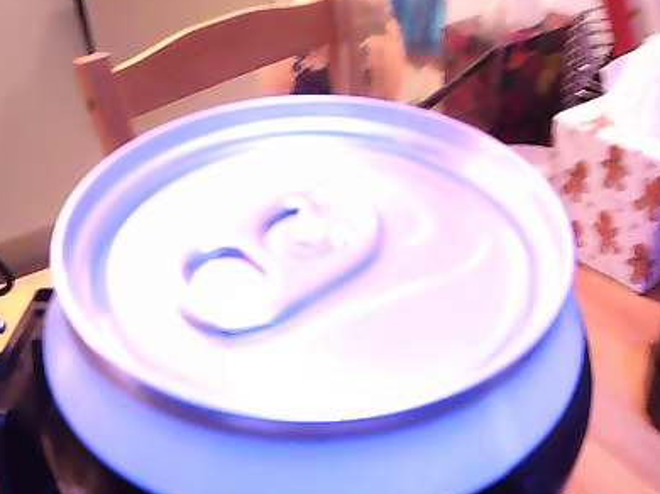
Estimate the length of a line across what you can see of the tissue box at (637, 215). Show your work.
Real span ≈ 12.2 cm
Endpoints: (626, 284), (650, 137)
Span in pixels = √((650 − 626)² + (284 − 137)²) = 149 px
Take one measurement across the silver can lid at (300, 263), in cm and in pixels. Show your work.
Real span ≈ 5.8 cm
Endpoints: (51, 263), (574, 263)
Span in pixels = 574 − 51 = 523 px
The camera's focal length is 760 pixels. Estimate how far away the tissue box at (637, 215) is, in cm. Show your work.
Depth = focal length × real span / span in pixels = 760 × 12.2 / 149 = 62.2 cm
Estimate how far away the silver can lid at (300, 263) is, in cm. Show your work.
Depth = focal length × real span / span in pixels = 760 × 5.8 / 523 = 8.4 cm
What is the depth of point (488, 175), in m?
0.10
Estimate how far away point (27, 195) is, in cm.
202.0
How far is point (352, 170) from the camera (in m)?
0.10
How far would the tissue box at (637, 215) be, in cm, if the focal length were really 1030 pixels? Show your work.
Depth = focal length × real span / span in pixels = 1030 × 12.2 / 149 = 84.3 cm
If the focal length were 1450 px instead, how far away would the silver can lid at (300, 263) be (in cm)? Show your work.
Depth = focal length × real span / span in pixels = 1450 × 5.8 / 523 = 16.1 cm
